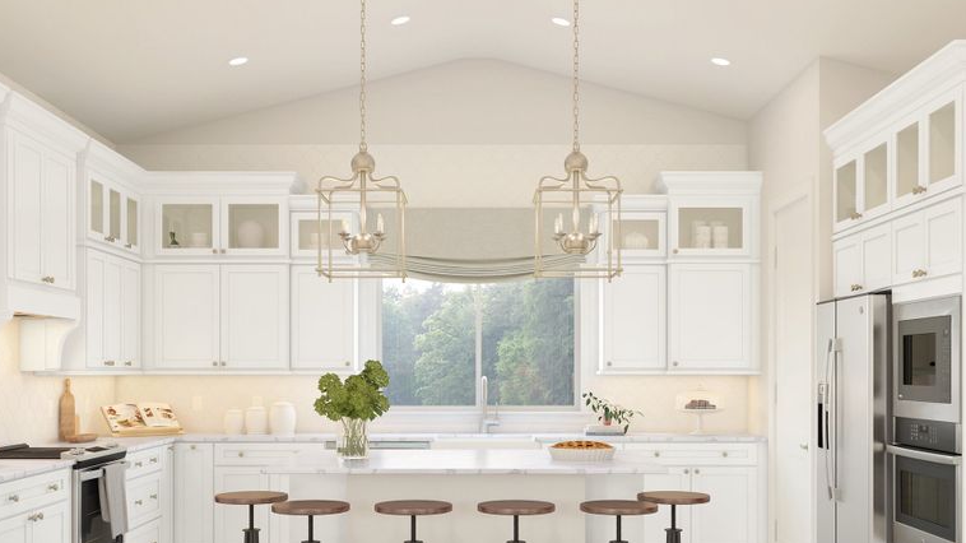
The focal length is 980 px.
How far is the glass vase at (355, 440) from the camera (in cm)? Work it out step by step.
Endpoints: (353, 418), (353, 458)
Actual span ≈ 21.2 cm
Span in the image = 458 − 418 = 40 px
Distance from the camera = focal length × actual span / span in the image = 980 × 21.2 / 40 = 519.4 cm
